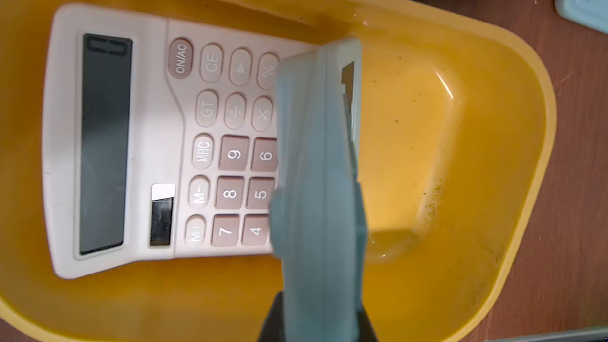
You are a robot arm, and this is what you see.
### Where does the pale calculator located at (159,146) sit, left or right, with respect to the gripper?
Left

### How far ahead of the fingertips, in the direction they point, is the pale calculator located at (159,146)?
0.080 m

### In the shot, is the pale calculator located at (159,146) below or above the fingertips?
Above

